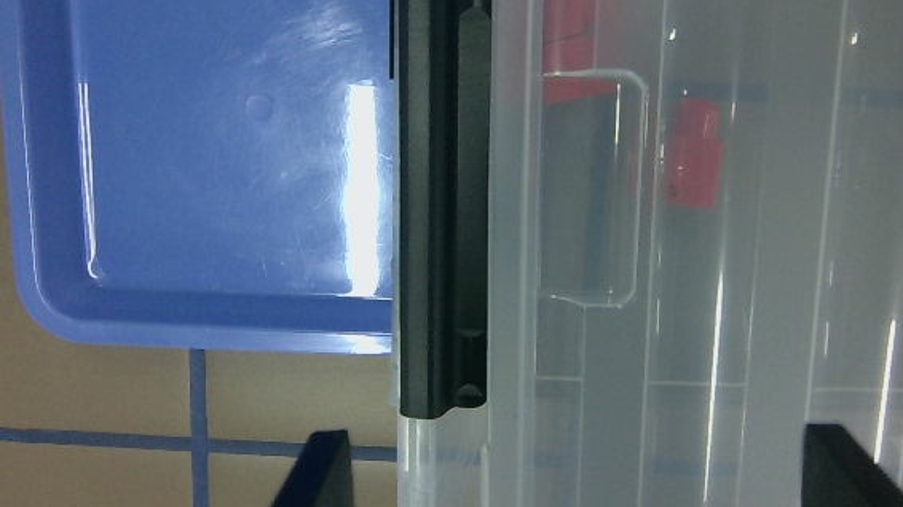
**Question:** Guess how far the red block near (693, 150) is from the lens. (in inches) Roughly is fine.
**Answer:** 16 in

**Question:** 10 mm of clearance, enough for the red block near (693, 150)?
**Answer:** no

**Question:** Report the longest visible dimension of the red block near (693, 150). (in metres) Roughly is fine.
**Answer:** 0.06 m

